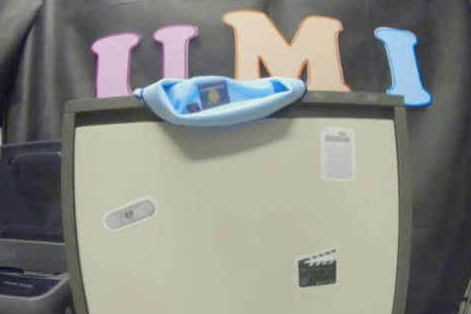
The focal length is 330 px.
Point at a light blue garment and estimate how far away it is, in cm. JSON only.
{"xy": [170, 97], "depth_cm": 29.9}
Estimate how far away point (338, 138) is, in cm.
33.3
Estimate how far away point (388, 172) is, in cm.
34.3
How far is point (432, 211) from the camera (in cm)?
86.9
